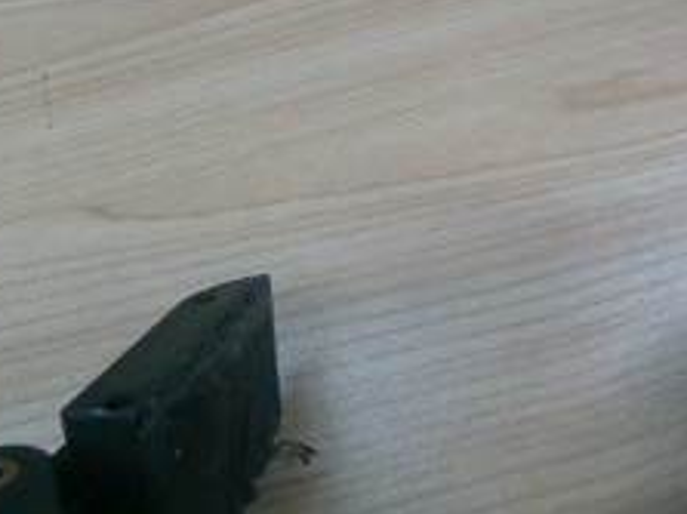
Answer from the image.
### depth of the surface at 207,133
Round it.
14 cm

### The surface at 469,23 is how far from the camera? Round it.
15 cm

### If I'm looking through this camera, how far away is the surface at 365,330? Round it.
11 cm

